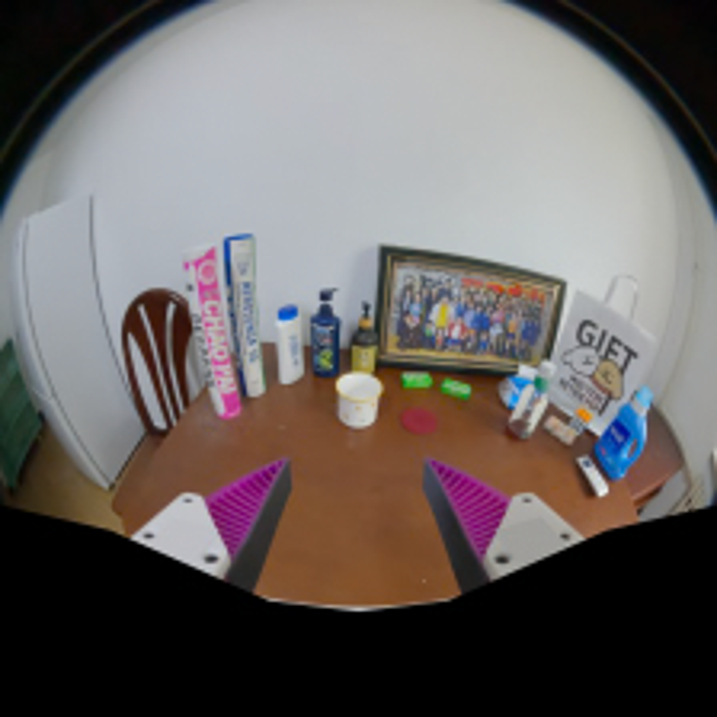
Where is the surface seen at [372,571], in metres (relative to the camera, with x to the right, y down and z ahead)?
(0.019, 0.328, 0.333)

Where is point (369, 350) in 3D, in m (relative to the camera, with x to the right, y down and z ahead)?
(0.024, -0.017, 0.721)

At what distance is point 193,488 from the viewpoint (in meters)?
0.418

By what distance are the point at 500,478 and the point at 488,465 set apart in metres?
0.043

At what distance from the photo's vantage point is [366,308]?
27.27 inches

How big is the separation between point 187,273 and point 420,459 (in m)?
0.577

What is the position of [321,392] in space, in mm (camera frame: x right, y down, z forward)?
(-99, 90, 709)

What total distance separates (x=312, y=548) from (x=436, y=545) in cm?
20.4

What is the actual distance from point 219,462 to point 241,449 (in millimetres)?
58

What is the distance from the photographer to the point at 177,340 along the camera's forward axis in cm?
85.0

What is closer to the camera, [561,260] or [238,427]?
[238,427]

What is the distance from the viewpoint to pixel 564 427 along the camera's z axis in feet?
1.924

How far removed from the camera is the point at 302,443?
556mm

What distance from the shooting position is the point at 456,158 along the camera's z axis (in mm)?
597

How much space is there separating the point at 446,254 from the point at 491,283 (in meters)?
0.167

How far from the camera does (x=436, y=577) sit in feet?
1.044

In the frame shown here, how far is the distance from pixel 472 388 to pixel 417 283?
0.337 metres

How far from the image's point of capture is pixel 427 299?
751 millimetres

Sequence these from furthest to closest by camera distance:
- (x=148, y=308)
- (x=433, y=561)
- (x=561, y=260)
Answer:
(x=148, y=308) → (x=561, y=260) → (x=433, y=561)

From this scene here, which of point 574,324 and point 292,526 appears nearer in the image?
point 292,526

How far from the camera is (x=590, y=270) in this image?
0.701m

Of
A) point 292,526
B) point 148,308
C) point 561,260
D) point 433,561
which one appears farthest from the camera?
point 148,308
